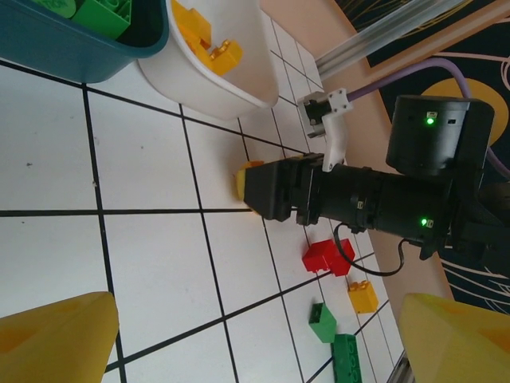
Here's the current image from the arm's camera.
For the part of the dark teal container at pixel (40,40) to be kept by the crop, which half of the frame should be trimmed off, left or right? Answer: Right
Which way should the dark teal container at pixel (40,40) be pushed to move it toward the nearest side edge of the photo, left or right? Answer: Left
